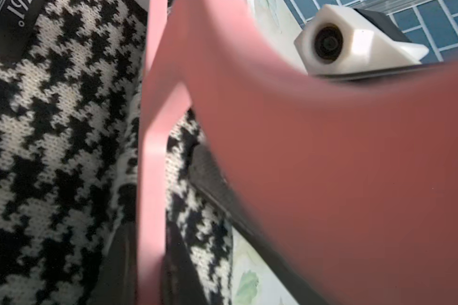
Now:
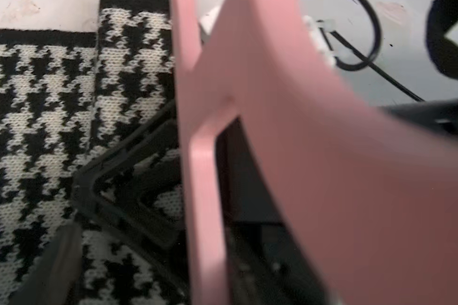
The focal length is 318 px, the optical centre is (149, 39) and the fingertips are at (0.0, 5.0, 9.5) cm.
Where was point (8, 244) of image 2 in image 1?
[49, 182]
